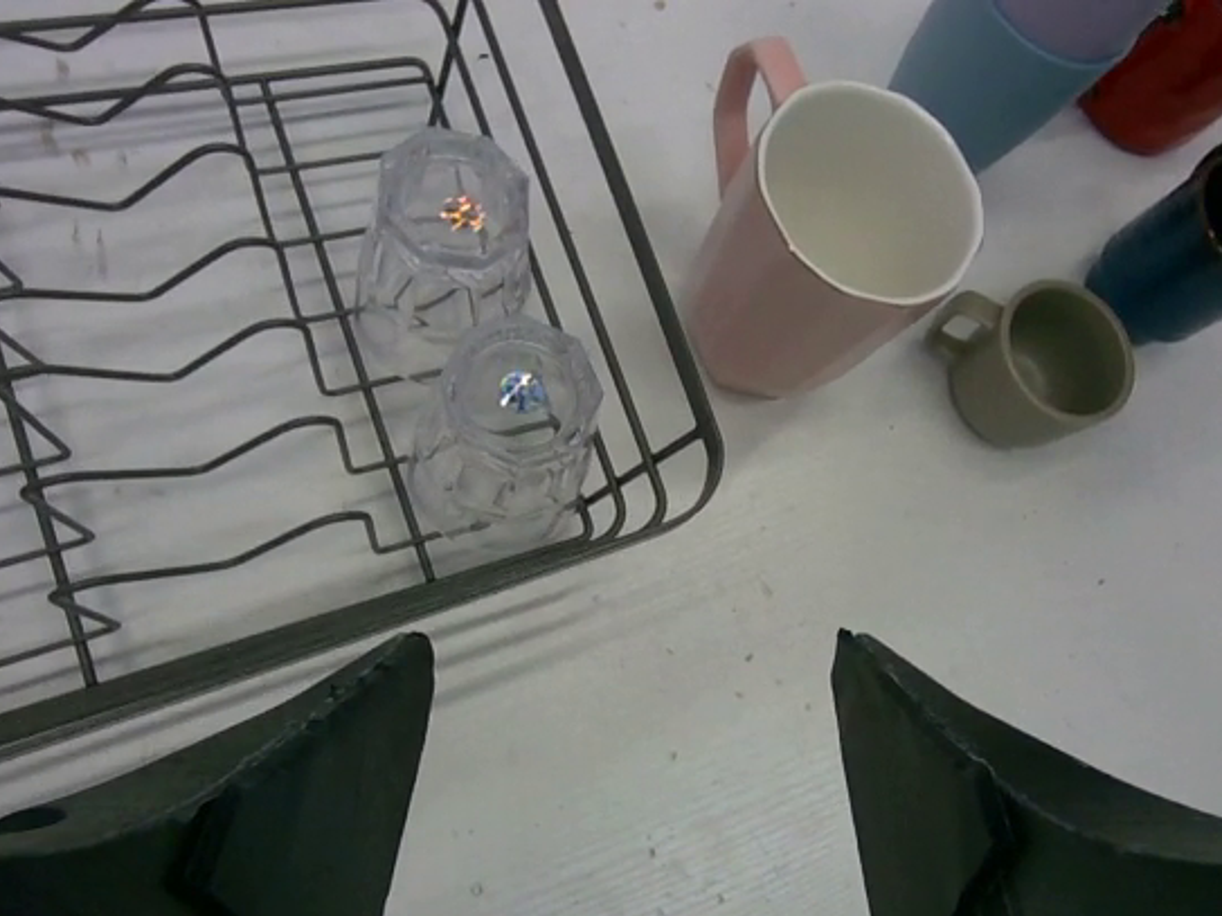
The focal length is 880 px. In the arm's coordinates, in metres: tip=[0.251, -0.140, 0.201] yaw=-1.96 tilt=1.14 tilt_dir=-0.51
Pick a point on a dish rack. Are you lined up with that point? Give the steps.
Dish rack: at (176, 516)
Spot straight below the gripper: (513, 751)
Error right in the image ~ -0.124 m
Error up in the image ~ 0.079 m
Image right, in the arm's axes = (cos(yaw), sin(yaw)) = (cos(-1.96), sin(-1.96)) = (-0.379, -0.925)
Image up, in the arm's axes = (-sin(yaw), cos(yaw)) = (0.925, -0.379)
Move = error right * image right + error up * image up = -0.124 * (-0.379, -0.925) + 0.079 * (0.925, -0.379) = (0.120, 0.085) m
New position = tip + move = (0.251, -0.140) + (0.120, 0.085) = (0.371, -0.055) m
Length of the move = sqrt(0.120**2 + 0.085**2) = 0.147 m
Lined up (within 0.02 m)? 0.147 >= 0.02, so no
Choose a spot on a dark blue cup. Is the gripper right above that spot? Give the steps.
Dark blue cup: at (1216, 246)
Spot straight below the gripper: (513, 751)
Error right in the image ~ 0.278 m
Error up in the image ~ 0.212 m
Image right, in the arm's axes = (cos(yaw), sin(yaw)) = (cos(-1.96), sin(-1.96)) = (-0.379, -0.925)
Image up, in the arm's axes = (-sin(yaw), cos(yaw)) = (0.925, -0.379)
Move = error right * image right + error up * image up = 0.278 * (-0.379, -0.925) + 0.212 * (0.925, -0.379) = (0.091, -0.337) m
New position = tip + move = (0.251, -0.140) + (0.091, -0.337) = (0.342, -0.477) m
Length of the move = sqrt(0.091**2 + (-0.337)**2) = 0.349 m
Lined up (within 0.02 m)? 0.349 >= 0.02, so no
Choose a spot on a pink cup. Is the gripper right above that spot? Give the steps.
Pink cup: at (847, 226)
Spot straight below the gripper: (513, 751)
Error right in the image ~ 0.106 m
Error up in the image ~ 0.192 m
Image right, in the arm's axes = (cos(yaw), sin(yaw)) = (cos(-1.96), sin(-1.96)) = (-0.379, -0.925)
Image up, in the arm's axes = (-sin(yaw), cos(yaw)) = (0.925, -0.379)
Move = error right * image right + error up * image up = 0.106 * (-0.379, -0.925) + 0.192 * (0.925, -0.379) = (0.137, -0.171) m
New position = tip + move = (0.251, -0.140) + (0.137, -0.171) = (0.388, -0.311) m
Length of the move = sqrt(0.137**2 + (-0.171)**2) = 0.219 m
Lined up (within 0.02 m)? 0.219 >= 0.02, so no
